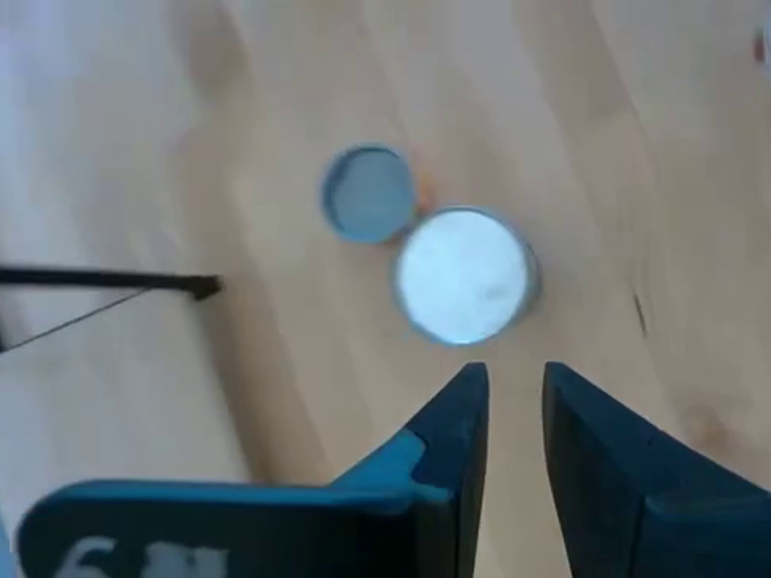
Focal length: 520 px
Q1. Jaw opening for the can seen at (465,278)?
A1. 68 mm

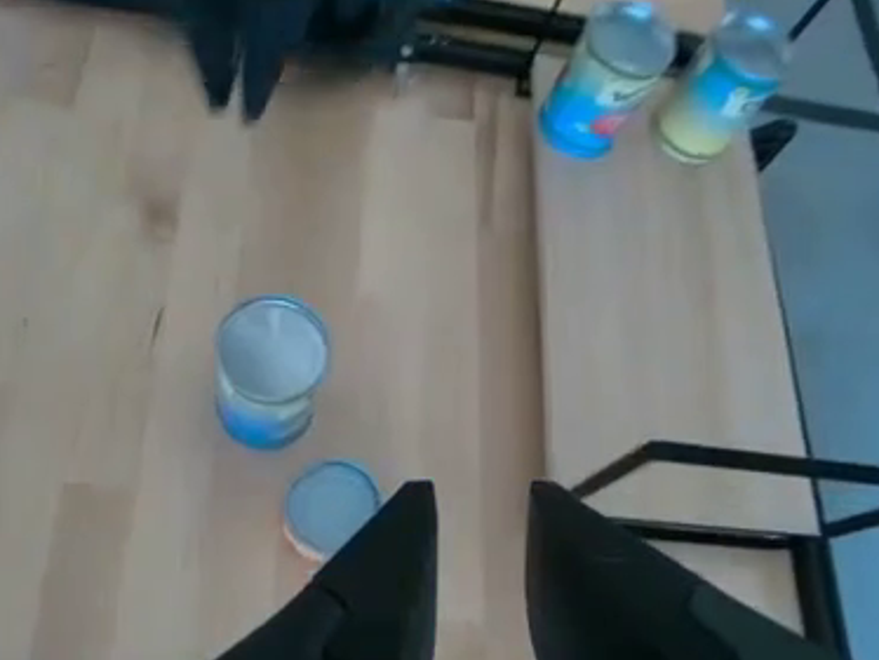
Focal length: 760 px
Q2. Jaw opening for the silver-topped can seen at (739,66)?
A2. 59 mm

